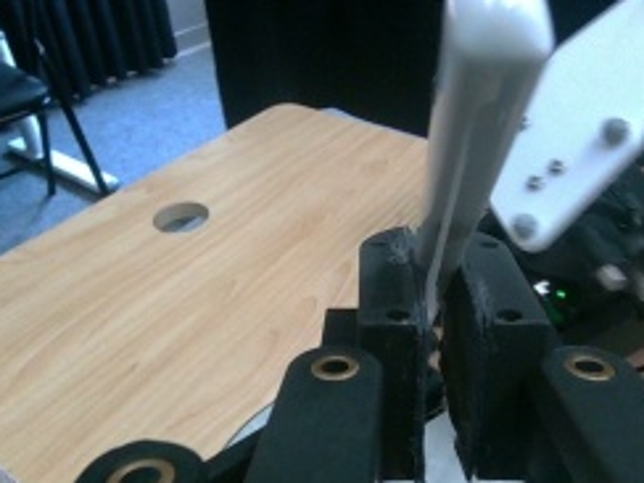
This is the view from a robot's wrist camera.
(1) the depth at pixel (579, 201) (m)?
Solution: 0.145 metres.
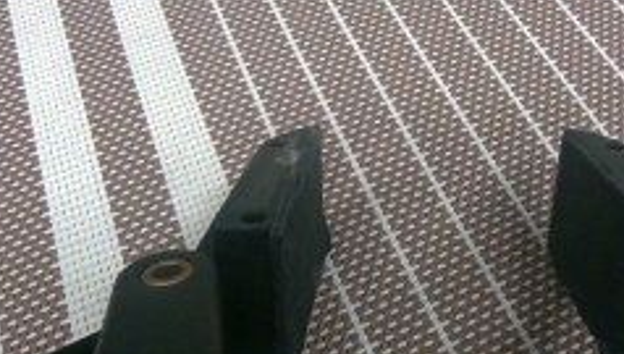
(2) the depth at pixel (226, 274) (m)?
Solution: 0.073 metres.
